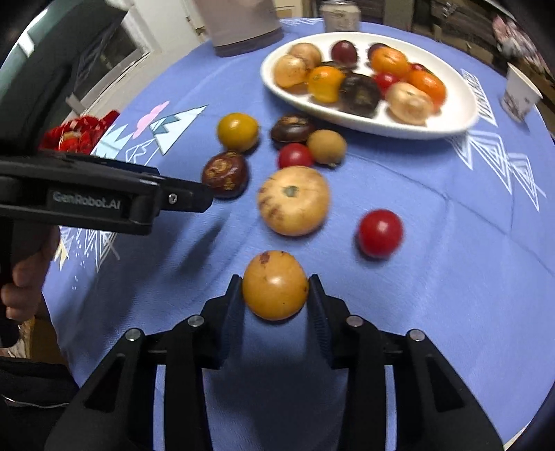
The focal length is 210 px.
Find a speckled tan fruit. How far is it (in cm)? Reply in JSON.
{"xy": [274, 279], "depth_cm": 10.7}
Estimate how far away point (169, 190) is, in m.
0.10
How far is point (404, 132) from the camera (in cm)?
12.4
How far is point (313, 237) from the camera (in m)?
0.14
